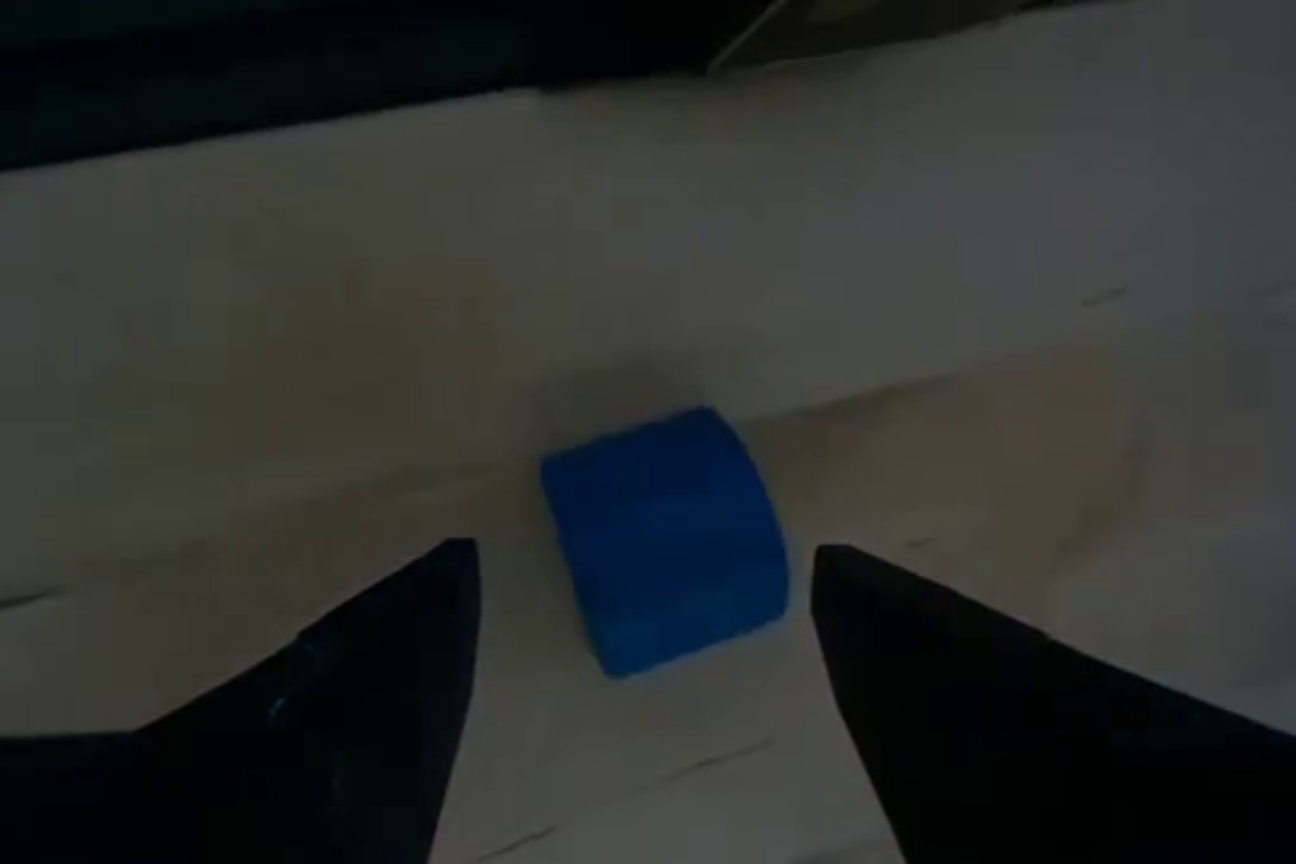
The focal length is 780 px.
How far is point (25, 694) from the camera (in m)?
0.120
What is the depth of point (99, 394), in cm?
11.4
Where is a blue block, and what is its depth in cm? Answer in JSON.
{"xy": [656, 490], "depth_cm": 12.1}
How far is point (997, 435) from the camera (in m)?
0.149
